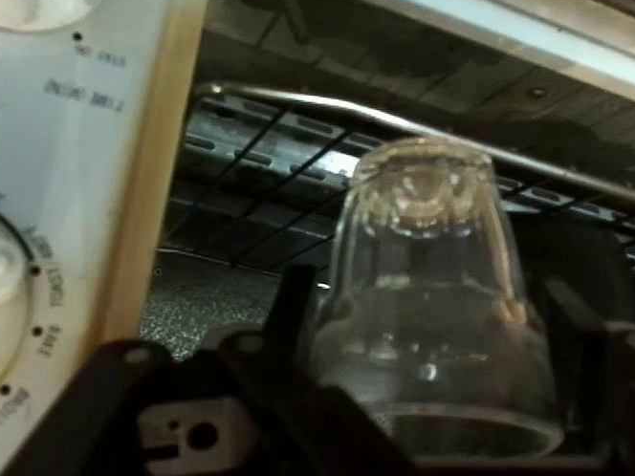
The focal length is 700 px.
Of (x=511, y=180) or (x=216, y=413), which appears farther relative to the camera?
(x=511, y=180)

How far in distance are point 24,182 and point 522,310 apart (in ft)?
0.352

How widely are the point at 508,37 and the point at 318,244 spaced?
0.170 m

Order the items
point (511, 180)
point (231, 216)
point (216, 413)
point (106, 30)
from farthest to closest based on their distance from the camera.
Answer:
1. point (231, 216)
2. point (511, 180)
3. point (106, 30)
4. point (216, 413)

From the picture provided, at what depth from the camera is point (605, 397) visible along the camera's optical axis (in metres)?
0.110

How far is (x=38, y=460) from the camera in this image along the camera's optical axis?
92 millimetres

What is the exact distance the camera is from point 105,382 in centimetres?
10.9

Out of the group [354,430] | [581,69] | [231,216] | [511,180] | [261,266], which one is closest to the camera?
[354,430]

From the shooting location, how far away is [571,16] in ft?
0.629

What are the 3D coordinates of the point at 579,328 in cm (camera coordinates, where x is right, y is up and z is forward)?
(4.9, -1.7, 13.5)

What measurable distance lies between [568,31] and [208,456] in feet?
0.491

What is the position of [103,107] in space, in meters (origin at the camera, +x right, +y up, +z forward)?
(-0.042, 0.026, 0.135)

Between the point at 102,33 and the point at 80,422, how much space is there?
7.8 cm

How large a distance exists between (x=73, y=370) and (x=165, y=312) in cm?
24.8

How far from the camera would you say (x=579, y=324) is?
5.36 inches

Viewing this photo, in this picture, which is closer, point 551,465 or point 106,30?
point 551,465

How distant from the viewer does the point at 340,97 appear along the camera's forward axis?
10.14 inches

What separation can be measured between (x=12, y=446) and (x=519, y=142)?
22.2 cm

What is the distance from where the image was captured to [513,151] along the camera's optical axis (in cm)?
28.0

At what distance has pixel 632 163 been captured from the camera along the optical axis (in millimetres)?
286

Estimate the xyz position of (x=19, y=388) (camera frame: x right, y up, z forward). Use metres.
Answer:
(-0.052, -0.026, 0.120)

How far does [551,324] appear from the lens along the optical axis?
0.146 m

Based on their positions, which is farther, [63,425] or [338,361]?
[338,361]
